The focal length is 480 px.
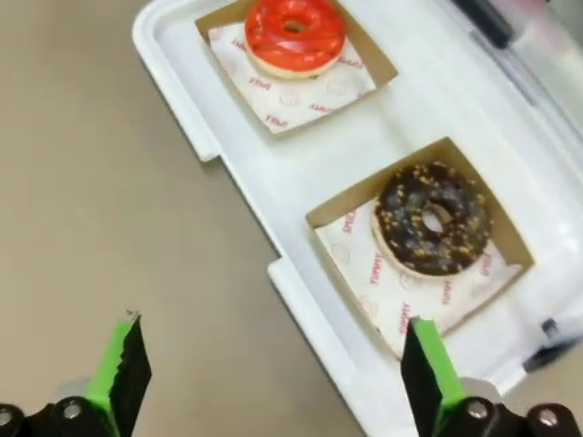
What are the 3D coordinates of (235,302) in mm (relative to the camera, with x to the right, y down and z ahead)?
(-42, 65, 360)

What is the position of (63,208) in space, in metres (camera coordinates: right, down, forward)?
(-0.194, -0.008, 0.373)

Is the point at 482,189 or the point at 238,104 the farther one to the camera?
the point at 238,104

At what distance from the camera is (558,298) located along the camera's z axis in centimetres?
36.7

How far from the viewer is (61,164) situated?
38.5 centimetres

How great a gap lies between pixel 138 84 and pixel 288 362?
0.28m

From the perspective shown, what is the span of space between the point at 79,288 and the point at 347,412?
231mm

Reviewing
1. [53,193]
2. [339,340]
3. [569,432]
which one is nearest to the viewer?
[569,432]

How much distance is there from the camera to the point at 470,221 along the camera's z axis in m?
0.35

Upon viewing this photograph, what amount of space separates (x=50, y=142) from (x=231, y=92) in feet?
0.57

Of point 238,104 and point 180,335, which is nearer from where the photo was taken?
point 180,335

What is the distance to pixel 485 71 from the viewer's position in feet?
1.45

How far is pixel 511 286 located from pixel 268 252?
7.76 inches

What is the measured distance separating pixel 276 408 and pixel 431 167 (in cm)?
22.3

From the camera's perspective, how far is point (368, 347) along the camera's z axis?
34.3 centimetres

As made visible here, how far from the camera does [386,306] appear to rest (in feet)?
1.18

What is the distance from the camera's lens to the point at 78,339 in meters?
0.34

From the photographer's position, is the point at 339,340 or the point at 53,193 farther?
the point at 53,193

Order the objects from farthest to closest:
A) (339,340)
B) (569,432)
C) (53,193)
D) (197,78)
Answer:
(197,78) → (53,193) → (339,340) → (569,432)

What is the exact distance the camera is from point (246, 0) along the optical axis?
41.7 centimetres

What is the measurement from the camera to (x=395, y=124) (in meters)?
0.42

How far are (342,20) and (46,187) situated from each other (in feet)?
1.01

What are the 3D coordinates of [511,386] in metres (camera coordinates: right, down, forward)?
(0.173, 0.132, 0.331)
